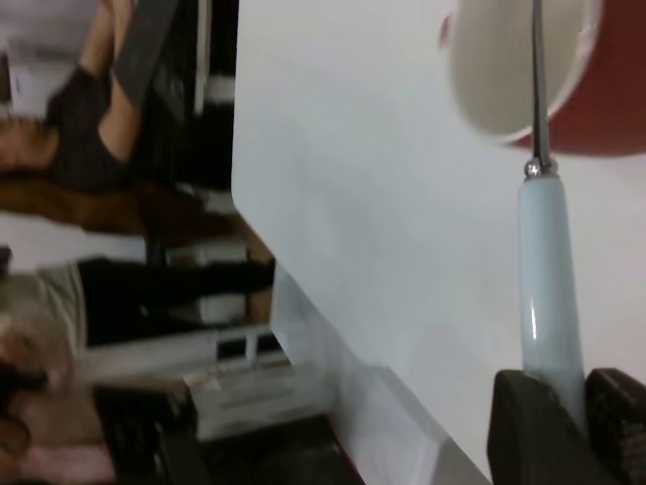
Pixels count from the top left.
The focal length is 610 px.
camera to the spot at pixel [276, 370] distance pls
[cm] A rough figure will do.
134 cm
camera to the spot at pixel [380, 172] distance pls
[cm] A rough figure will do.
48 cm
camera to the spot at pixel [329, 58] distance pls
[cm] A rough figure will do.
54 cm
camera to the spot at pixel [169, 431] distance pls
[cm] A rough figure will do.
120 cm
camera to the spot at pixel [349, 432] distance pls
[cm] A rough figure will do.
120 cm
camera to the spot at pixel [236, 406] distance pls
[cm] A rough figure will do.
122 cm
